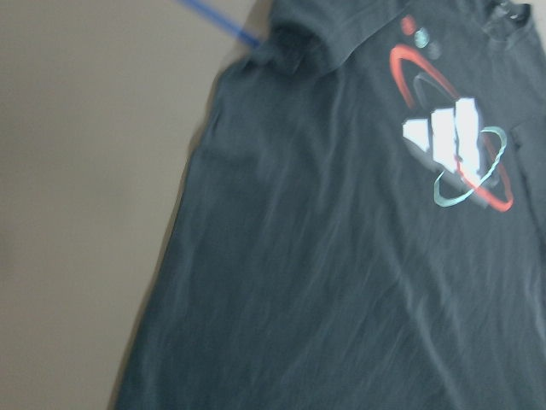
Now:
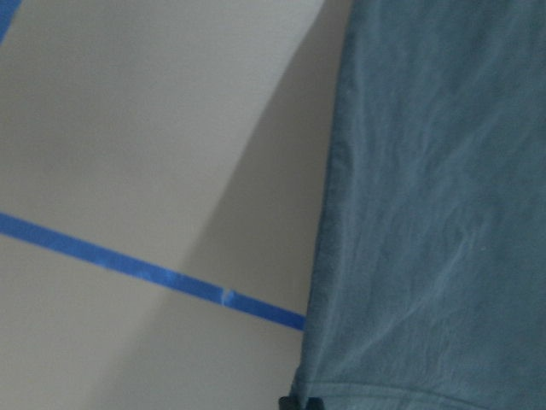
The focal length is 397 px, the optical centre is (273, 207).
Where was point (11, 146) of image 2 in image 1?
out of view
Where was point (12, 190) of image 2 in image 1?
out of view
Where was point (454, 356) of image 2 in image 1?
out of view
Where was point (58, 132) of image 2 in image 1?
out of view
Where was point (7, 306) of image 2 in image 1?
out of view
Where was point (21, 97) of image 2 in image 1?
out of view
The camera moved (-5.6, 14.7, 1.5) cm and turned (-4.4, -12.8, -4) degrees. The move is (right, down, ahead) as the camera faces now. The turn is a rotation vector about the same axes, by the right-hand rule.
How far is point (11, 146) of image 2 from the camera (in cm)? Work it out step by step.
Same point in image 1: out of view, so can't triangulate
Depth ≈ 18.6 cm
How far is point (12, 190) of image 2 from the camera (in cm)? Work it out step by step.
Same point in image 1: out of view, so can't triangulate
Depth ≈ 18.8 cm
